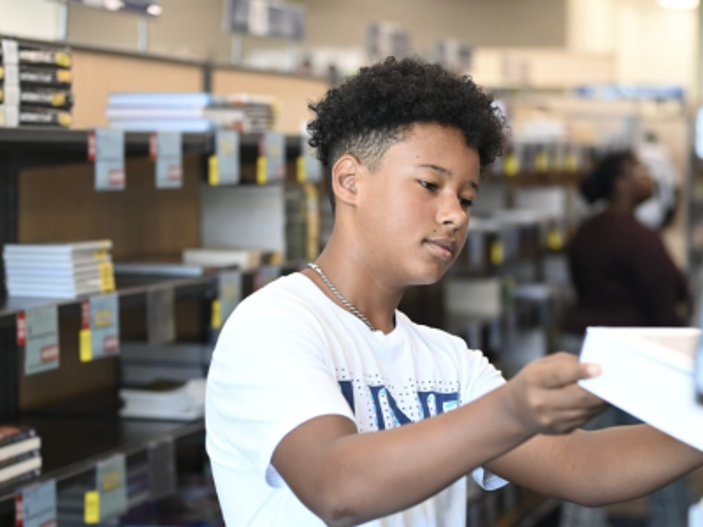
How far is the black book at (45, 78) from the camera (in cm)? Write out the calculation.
Endpoints: (19, 76), (72, 78)
True size ≈ 12.3 cm
Size in pixels = √((72 − 19)² + (78 − 76)²) = 53 px
Focal length ≈ 1350 px
Distance = focal length × true size ÷ size in pixels = 1350 × 12.3 ÷ 53 = 313.3 cm
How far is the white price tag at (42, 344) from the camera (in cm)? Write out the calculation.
Endpoints: (41, 306), (40, 372)
True size ≈ 14.3 cm
Size in pixels = √((41 − 40)² + (372 − 306)²) = 66 px
Distance = focal length × true size ÷ size in pixels = 1350 × 14.3 ÷ 66 = 292.5 cm
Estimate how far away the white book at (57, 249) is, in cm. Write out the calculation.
Endpoints: (2, 252), (111, 247)
True size ≈ 26.0 cm
Size in pixels = √((111 − 2)² + (252 − 247)²) = 109 px
Distance = focal length × true size ÷ size in pixels = 1350 × 26.0 ÷ 109 = 322.0 cm
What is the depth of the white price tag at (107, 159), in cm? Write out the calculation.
Endpoints: (109, 128), (110, 190)
True size ≈ 14.8 cm
Size in pixels = √((110 − 109)² + (190 − 128)²) = 62 px
Distance = focal length × true size ÷ size in pixels = 1350 × 14.8 ÷ 62 = 322.3 cm
